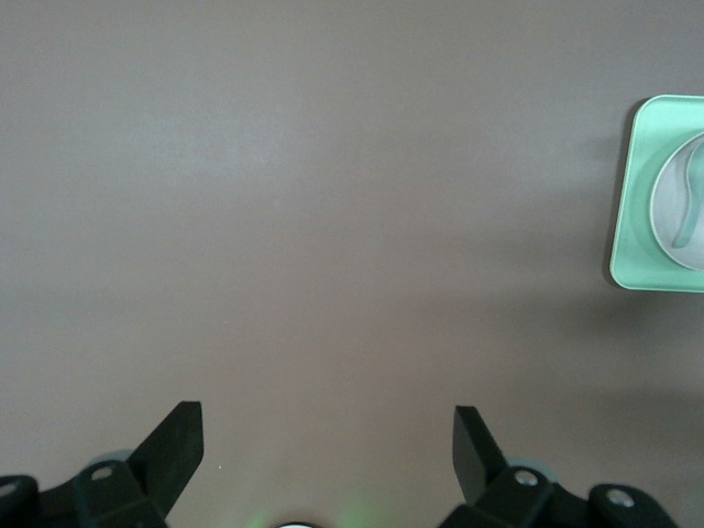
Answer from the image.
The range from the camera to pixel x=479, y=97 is 57.4 cm.
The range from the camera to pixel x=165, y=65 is 57.0 cm.
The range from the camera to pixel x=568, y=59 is 56.5 cm.
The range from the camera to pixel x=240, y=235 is 61.1 cm.
